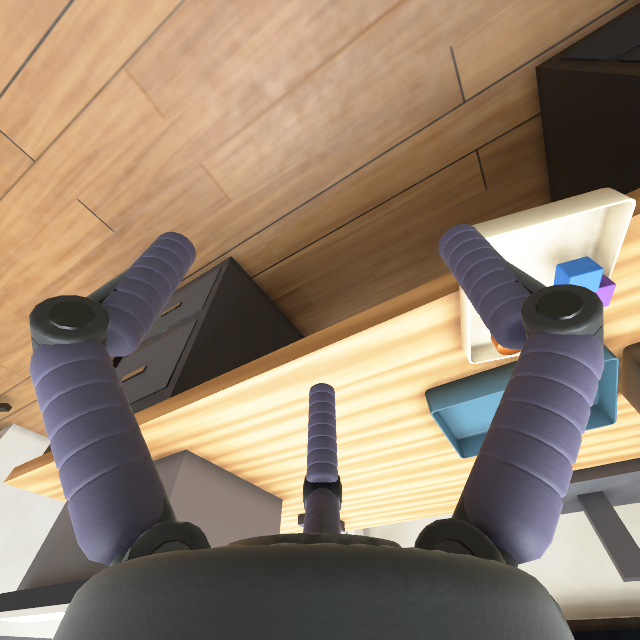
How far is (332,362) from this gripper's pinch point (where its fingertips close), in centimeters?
36.3

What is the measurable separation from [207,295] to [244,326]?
162mm

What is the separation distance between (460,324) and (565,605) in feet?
6.966

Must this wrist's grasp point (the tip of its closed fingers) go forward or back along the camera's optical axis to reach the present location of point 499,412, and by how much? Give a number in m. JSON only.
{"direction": "back", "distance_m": 0.069}

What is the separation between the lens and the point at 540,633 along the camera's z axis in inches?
1.35

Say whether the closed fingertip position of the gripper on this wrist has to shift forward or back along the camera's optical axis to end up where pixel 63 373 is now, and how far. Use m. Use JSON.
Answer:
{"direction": "back", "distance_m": 0.070}

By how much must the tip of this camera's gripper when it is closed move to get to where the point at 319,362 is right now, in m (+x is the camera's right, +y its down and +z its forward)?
(0.000, 0.073, 0.355)

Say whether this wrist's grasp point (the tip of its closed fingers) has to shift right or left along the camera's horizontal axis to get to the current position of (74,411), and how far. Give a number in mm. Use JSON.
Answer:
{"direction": "left", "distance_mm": 45}

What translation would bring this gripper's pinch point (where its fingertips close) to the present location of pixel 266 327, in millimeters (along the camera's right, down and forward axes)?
(-210, 36, 1077)

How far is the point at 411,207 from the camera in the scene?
106.6 centimetres

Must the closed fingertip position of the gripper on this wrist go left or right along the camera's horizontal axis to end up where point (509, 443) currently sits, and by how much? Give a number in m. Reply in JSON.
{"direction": "right", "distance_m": 0.034}

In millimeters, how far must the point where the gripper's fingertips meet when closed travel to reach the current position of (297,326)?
1314

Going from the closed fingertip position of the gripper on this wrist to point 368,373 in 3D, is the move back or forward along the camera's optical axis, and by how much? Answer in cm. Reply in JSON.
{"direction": "forward", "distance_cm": 37.3}

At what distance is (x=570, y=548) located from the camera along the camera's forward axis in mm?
1682

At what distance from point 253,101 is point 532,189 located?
3.055ft

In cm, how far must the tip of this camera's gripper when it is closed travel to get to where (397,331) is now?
33.1

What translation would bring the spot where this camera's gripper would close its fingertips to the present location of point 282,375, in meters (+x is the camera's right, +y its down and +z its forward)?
(-0.061, 0.098, 0.377)

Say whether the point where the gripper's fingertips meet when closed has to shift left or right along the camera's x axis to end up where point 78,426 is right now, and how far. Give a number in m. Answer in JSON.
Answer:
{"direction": "left", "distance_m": 0.043}

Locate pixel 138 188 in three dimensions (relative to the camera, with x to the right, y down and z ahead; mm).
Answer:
(-608, -440, 1026)

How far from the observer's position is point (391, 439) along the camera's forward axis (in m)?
0.648
